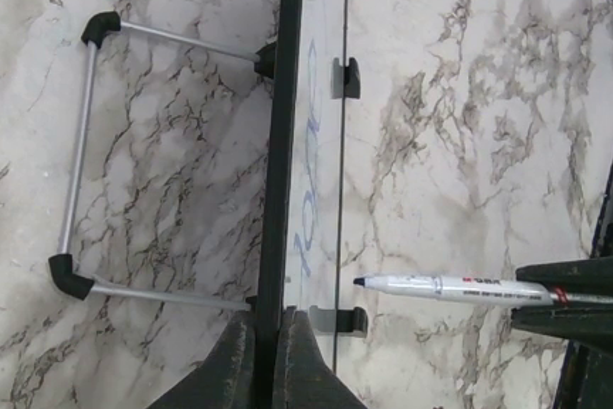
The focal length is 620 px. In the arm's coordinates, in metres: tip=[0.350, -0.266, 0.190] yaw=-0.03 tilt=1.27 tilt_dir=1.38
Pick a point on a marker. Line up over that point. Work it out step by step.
Marker: at (446, 284)
Where the gripper would land: (114, 401)
Offset right in the picture ≈ 0.092 m
Offset up in the picture ≈ 0.034 m
Picture right, in the arm's axes = (cos(yaw), sin(yaw)) = (cos(-0.03), sin(-0.03)) = (1.000, -0.030)
Picture up, in the arm's axes = (-sin(yaw), cos(yaw)) = (0.030, 1.000)
Move = offset right · picture right + offset up · picture up = 0.092 · (1.000, -0.030) + 0.034 · (0.030, 1.000) = (0.093, 0.031) m
Goal = tip + move = (0.350, -0.266) + (0.093, 0.031) = (0.443, -0.235) m
Distance to move = √(0.093² + 0.031²) = 0.098 m
Lined up before the move (within 0.02 m)? 0.098 ≥ 0.02, so no
